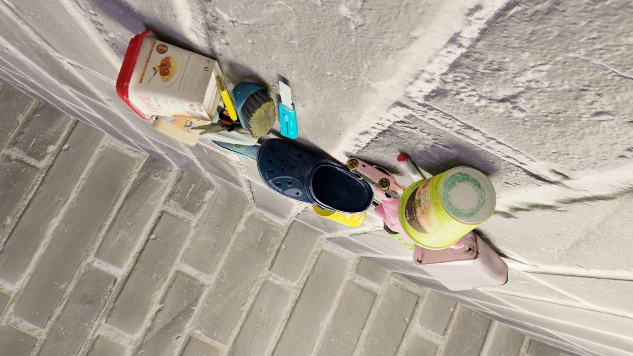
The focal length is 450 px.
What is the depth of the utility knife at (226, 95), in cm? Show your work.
Opposite edges: (217, 74), (234, 121)
Real size across the line of sight ≈ 7.7 cm
Size in the image = √((234 - 217)² + (121 - 74)²) = 50 px
Distance from the camera = focal length · real size / size in the image = 450 · 7.7 / 50 = 69.3 cm
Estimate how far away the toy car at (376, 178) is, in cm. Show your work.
Opposite edges: (349, 158), (401, 194)
Real size across the line of sight ≈ 11.3 cm
Size in the image = √((401 - 349)² + (194 - 158)²) = 63 px
Distance from the camera = focal length · real size / size in the image = 450 · 11.3 / 63 = 80.7 cm
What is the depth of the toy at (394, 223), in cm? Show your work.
Opposite edges: (374, 190), (464, 245)
Real size across the line of sight ≈ 20.8 cm
Size in the image = √((464 - 374)² + (245 - 190)²) = 105 px
Distance from the camera = focal length · real size / size in the image = 450 · 20.8 / 105 = 89.1 cm
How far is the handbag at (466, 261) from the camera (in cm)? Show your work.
Opposite edges: (418, 267), (501, 257)
Real size across the line of sight ≈ 18.3 cm
Size in the image = √((501 - 418)² + (267 - 257)²) = 84 px
Distance from the camera = focal length · real size / size in the image = 450 · 18.3 / 84 = 98.0 cm
